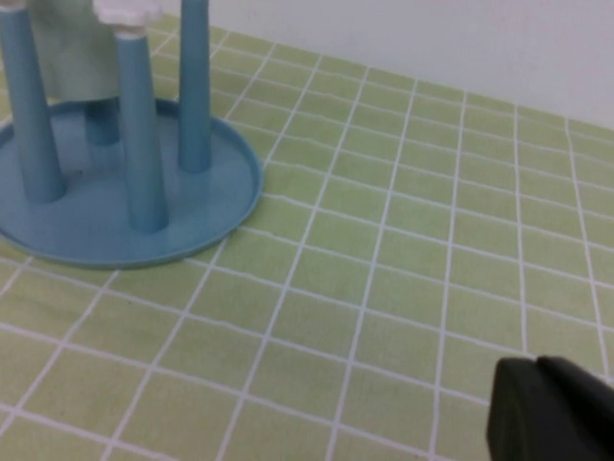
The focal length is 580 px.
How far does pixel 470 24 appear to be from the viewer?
52.5 centimetres

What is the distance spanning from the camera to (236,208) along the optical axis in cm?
38.9

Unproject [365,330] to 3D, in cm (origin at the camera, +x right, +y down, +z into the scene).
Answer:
(3.7, 5.3, 33.2)

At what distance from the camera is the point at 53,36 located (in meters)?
0.334

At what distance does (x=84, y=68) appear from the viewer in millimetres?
350

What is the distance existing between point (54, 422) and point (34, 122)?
0.166 metres

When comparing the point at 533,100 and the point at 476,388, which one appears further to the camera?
the point at 533,100

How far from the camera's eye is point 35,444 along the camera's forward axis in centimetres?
26.2

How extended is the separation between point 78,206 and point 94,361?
117 millimetres

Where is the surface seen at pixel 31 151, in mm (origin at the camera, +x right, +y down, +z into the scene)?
(-158, -51, 344)

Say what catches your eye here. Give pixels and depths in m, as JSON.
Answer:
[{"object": "stand", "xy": [116, 206], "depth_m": 0.375}, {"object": "cup", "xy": [82, 62], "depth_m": 0.348}]

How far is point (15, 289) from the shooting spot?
0.322m

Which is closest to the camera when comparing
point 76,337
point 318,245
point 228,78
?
point 76,337

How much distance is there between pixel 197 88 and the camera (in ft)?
1.202

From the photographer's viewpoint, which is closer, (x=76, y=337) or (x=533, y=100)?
(x=76, y=337)

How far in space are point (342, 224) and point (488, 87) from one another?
0.257 meters

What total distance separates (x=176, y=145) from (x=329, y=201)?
122mm

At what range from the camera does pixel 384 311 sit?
0.346 m
